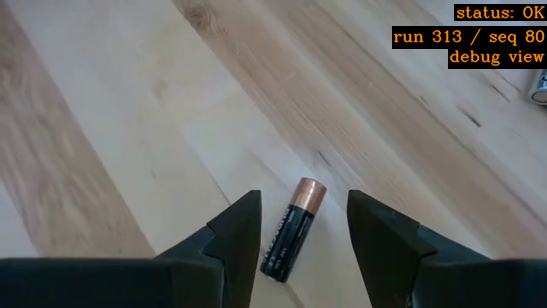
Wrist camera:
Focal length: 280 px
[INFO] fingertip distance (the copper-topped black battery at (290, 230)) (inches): 1
